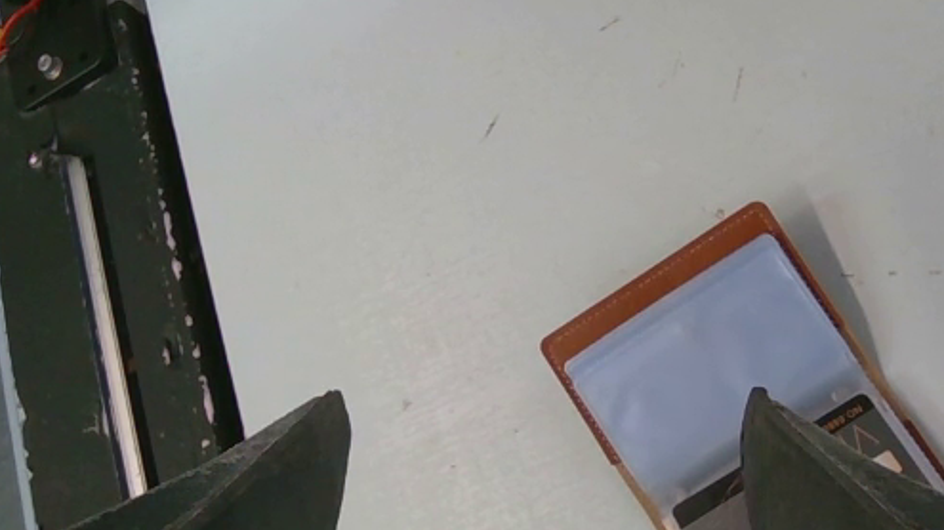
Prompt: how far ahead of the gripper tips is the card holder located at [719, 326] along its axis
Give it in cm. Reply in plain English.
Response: The forward distance from the fingertips along the tool axis to the card holder located at [719, 326] is 11.4 cm.

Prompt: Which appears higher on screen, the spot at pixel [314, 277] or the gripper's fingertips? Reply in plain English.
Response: The spot at pixel [314, 277] is higher in the photo.

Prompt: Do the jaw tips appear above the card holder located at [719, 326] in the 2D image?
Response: No.

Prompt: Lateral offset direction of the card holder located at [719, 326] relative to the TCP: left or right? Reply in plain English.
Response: The card holder located at [719, 326] lies to the gripper's right.

